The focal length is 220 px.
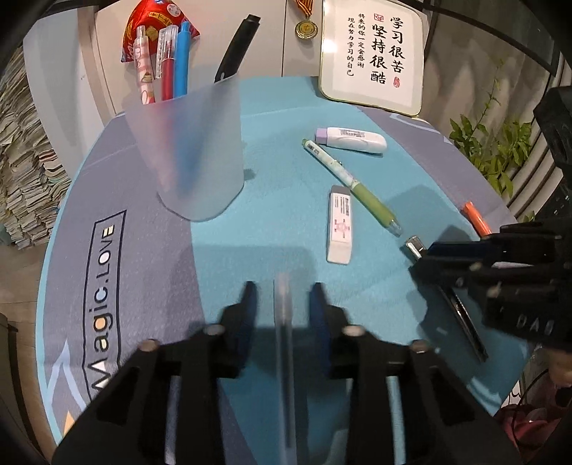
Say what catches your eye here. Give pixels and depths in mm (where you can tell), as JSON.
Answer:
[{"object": "plant", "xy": [490, 143]}, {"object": "white correction tape", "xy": [352, 139], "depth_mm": 208}, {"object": "frosted cup", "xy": [193, 150], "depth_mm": 110}, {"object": "white eraser", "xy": [339, 224], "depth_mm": 148}, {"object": "green pen", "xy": [352, 186], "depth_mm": 177}, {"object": "round table mat", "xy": [107, 214], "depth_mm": 152}]

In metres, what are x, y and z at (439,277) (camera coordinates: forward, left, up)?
(0.114, -0.097, -0.028)

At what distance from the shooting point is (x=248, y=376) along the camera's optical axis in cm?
9.8

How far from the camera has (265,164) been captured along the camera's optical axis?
0.639 ft

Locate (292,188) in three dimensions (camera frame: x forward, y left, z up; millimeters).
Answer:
(179, -4, 37)

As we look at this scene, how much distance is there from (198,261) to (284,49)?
0.627 m

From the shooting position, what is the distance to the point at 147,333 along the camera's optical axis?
0.103 m

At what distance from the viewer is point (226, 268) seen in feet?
0.441

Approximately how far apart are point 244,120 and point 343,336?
10.22 inches

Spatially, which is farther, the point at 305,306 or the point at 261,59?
the point at 261,59

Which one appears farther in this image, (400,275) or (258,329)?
(400,275)

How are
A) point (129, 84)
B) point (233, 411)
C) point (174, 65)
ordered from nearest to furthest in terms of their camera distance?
1. point (233, 411)
2. point (174, 65)
3. point (129, 84)

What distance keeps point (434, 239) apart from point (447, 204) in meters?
0.062

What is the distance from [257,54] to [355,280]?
2.056 feet

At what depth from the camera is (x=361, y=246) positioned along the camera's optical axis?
0.150m

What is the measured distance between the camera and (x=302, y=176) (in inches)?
7.41

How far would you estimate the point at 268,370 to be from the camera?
0.100m

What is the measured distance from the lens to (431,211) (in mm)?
176
